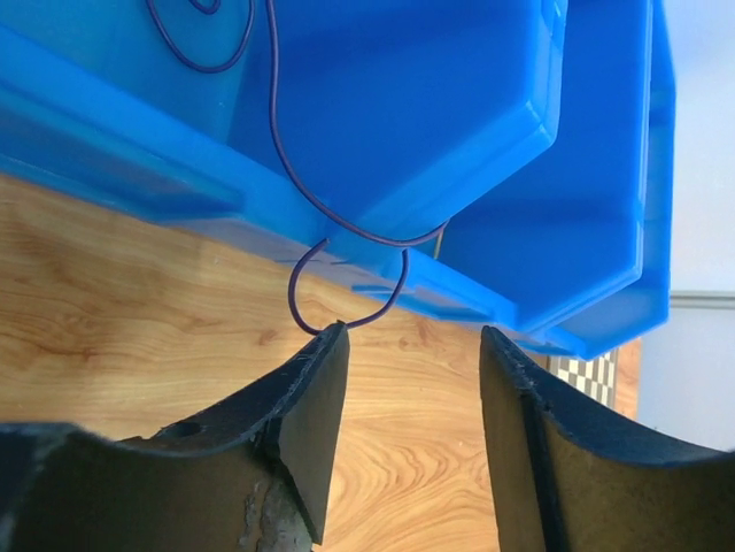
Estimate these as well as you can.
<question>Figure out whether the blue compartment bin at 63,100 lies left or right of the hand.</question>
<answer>My answer: left.</answer>
